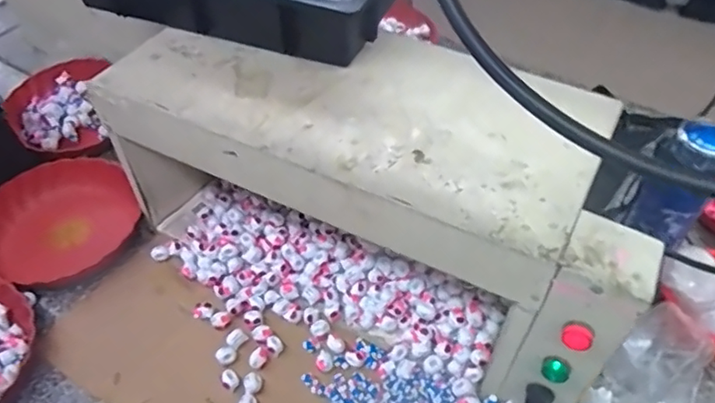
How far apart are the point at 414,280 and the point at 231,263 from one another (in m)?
0.277

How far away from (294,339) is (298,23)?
41.8cm

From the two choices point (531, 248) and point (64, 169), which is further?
point (64, 169)

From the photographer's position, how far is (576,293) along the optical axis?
0.509 m

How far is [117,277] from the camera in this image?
87.7 cm

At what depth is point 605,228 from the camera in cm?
53.1

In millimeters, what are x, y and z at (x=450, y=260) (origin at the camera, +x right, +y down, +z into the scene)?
(93, 58, 554)

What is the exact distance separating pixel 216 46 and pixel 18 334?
47.9 cm

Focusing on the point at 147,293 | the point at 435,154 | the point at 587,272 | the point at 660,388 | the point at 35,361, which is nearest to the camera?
the point at 587,272

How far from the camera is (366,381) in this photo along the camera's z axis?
73.0cm

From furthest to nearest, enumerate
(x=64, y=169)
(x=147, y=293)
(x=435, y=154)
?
1. (x=64, y=169)
2. (x=147, y=293)
3. (x=435, y=154)

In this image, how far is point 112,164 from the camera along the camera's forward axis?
966 millimetres

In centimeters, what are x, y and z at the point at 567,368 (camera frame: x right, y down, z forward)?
(21.8, 17.3, 57.4)

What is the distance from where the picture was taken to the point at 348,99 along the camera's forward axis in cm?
67.8

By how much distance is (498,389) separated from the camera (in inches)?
26.49

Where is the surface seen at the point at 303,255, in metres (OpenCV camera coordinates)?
(-0.077, 0.079, 0.815)

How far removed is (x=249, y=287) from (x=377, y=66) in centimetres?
36.0

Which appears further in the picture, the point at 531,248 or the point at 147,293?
the point at 147,293

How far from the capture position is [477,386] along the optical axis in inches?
27.11

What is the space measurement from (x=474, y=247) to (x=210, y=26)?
514 millimetres

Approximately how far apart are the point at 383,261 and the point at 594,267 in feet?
1.082

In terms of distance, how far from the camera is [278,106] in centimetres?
67.7

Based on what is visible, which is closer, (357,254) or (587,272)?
(587,272)
